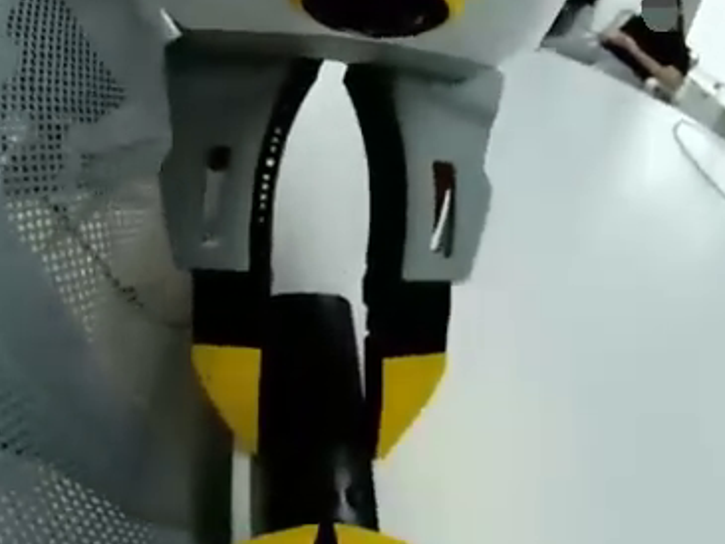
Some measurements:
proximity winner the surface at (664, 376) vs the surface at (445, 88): the surface at (445, 88)
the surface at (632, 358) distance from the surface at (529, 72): 461 mm
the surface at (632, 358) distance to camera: 209 mm
